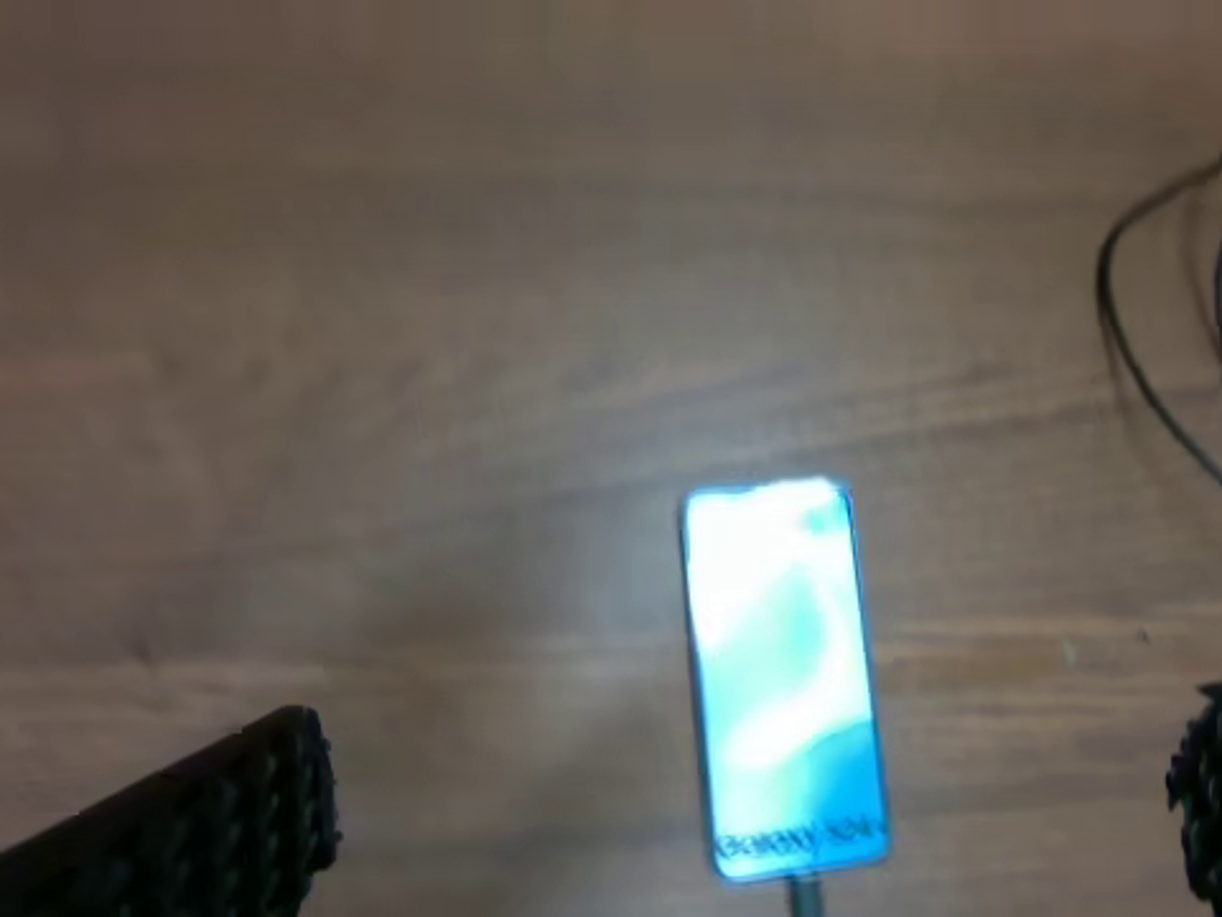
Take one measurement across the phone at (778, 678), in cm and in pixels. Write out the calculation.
Actual span ~ 7.4 cm
Endpoints: (696, 688), (868, 669)
Span in pixels = sqrt((868 - 696)**2 + (688 - 669)**2) = 173 px
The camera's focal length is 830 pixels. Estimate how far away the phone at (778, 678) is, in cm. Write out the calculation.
Distance = focal length * actual span / span in pixels = 830 * 7.4 / 173 = 35.5 cm
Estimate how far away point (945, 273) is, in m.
0.414
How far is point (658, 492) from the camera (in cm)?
36.3
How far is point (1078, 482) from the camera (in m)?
0.404
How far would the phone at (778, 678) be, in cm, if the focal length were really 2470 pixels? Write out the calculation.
Distance = focal length * actual span / span in pixels = 2470 * 7.4 / 173 = 105.7 cm
